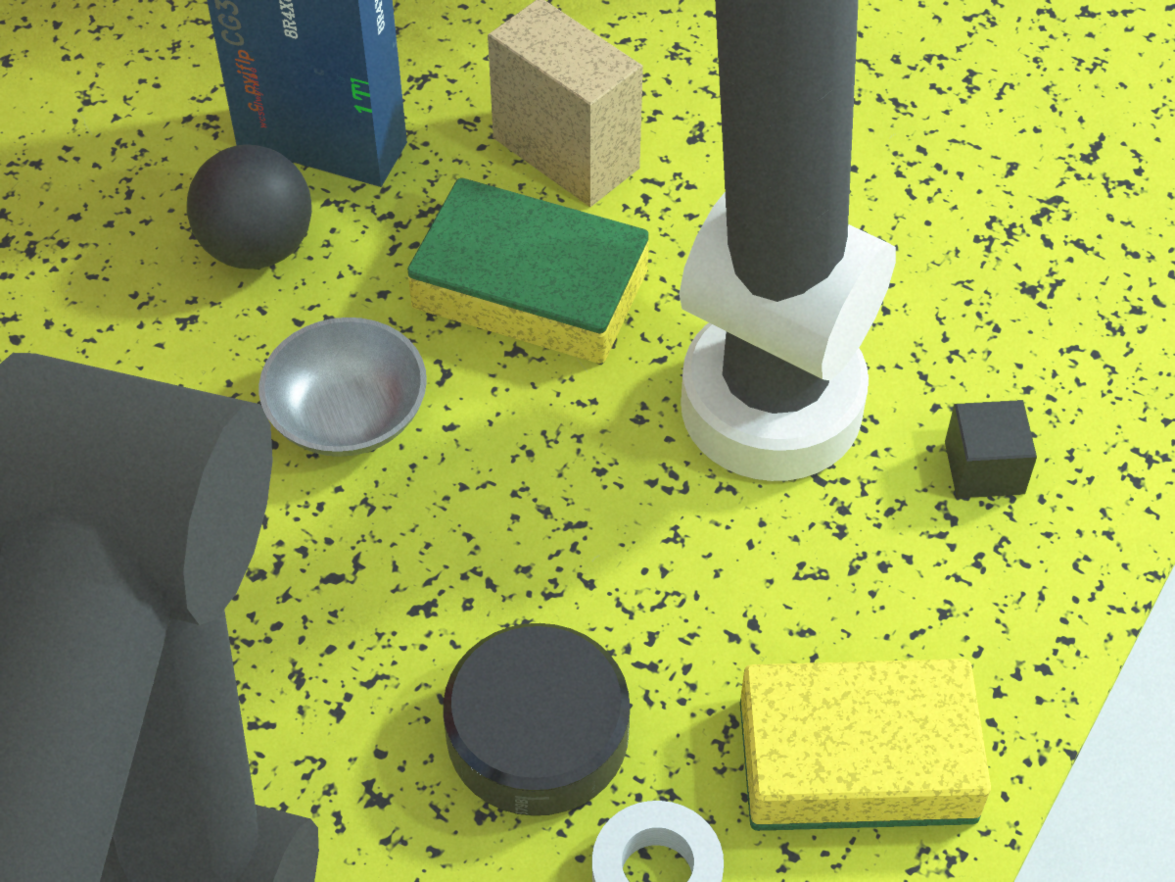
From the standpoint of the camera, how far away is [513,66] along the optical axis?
1093mm

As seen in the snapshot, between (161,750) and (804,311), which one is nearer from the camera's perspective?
(161,750)

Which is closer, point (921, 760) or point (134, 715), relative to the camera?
point (134, 715)

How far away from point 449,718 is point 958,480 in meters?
0.29

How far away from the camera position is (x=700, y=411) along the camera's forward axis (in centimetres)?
100.7

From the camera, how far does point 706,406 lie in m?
1.00

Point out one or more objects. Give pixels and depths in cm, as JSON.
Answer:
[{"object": "sponge", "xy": [529, 269], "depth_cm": 106.0}, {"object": "bowl", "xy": [343, 386], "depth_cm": 105.1}]

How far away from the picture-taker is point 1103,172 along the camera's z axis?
3.752 feet

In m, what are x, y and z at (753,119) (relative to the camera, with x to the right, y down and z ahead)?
(0.067, -0.129, 0.809)

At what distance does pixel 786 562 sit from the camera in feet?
3.26

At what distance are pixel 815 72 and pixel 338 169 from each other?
42.6 cm

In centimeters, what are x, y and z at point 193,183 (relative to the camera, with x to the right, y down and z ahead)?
(-20.9, -13.7, 106.8)

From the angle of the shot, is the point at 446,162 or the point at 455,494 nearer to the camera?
the point at 455,494

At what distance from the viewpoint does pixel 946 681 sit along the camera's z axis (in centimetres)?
91.6

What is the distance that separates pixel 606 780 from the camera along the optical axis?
0.91 metres

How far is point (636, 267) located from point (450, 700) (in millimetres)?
279

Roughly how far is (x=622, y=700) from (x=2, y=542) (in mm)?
432

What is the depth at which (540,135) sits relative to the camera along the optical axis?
1119 millimetres
